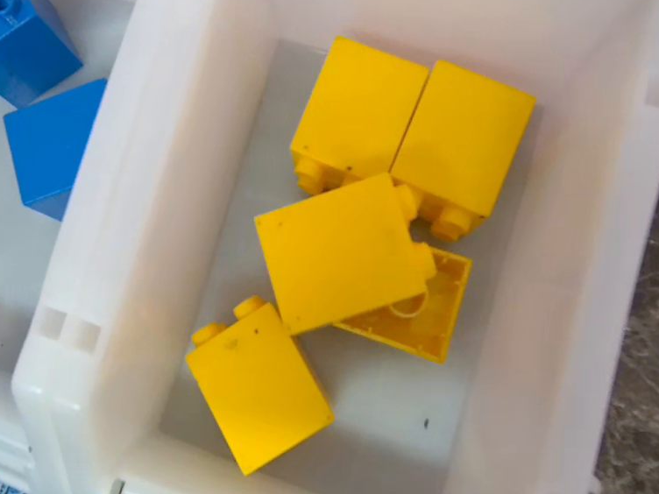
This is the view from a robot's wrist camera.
[request] Please compare the studded blue brick seen at (7, 36) and the yellow brick seen at (346, 258) and say which is nearer to the camera.
[reply] the yellow brick
[request] How wide do my fingers need to spread to hold the yellow brick seen at (346, 258) (inches)?
[reply] 1.5 inches
[request] So how far away from us is the yellow lego seen at (469, 123) in this picture (inches)?
[reply] 7.1 inches
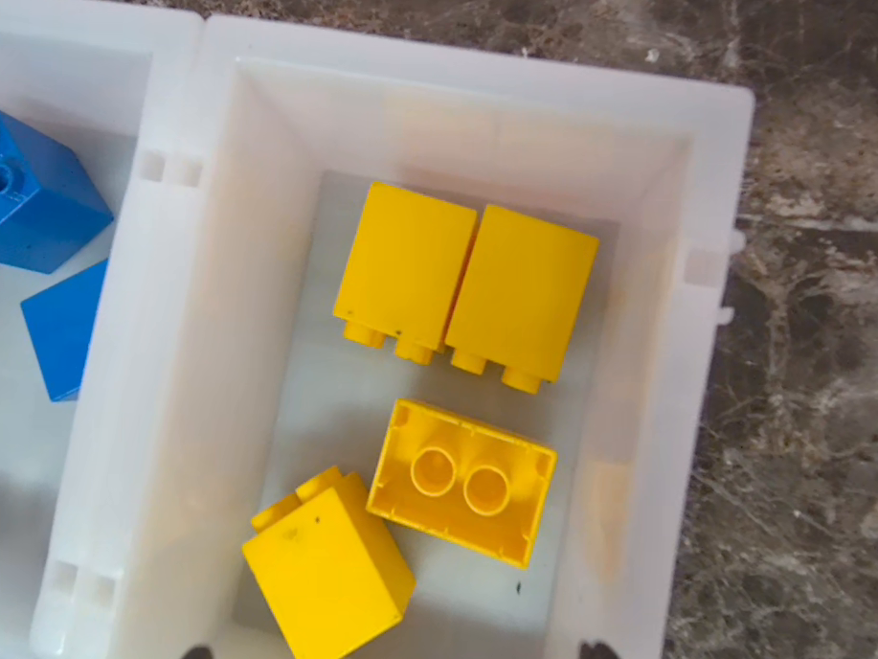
[request] So how far away from us is the studded blue brick seen at (12, 192) in this picture (inches)?
[reply] 7.6 inches
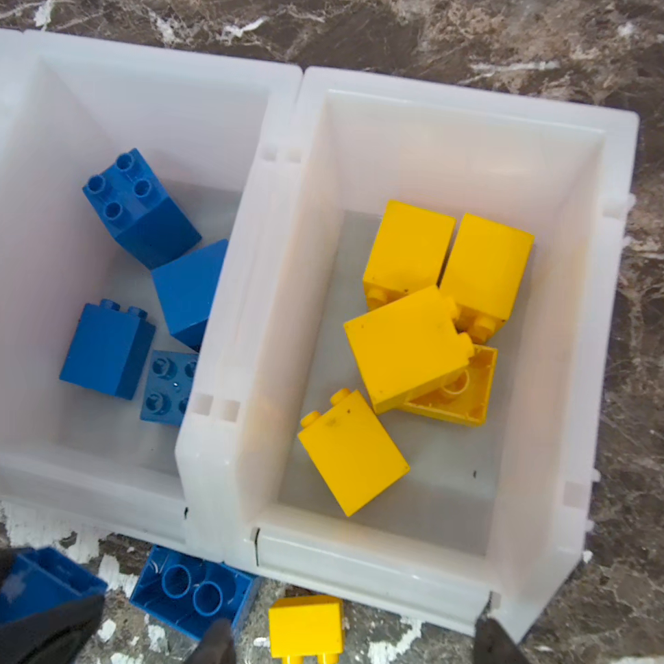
[request] So how far away from us is the blue lego seen at (147, 224) in this picture (inches)?
[reply] 8.5 inches
